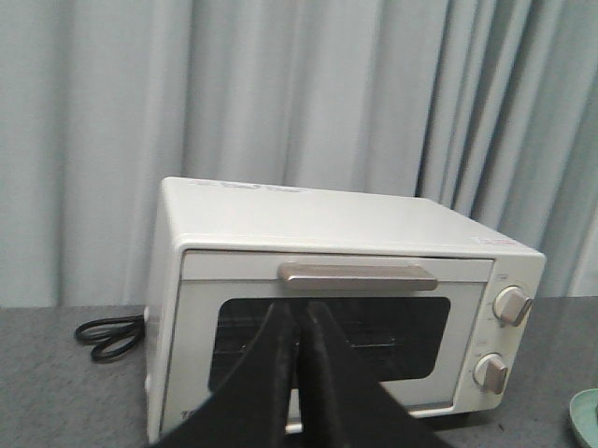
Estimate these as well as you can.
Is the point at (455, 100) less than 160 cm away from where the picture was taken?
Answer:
yes
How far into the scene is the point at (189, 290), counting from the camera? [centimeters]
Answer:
35 cm.
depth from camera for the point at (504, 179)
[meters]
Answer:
Its depth is about 0.80 m.
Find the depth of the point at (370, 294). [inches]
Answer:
That's 16 in.
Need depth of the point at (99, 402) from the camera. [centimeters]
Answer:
44 cm or so.
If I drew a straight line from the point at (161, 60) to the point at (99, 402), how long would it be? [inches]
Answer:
Somewhere around 15 in.
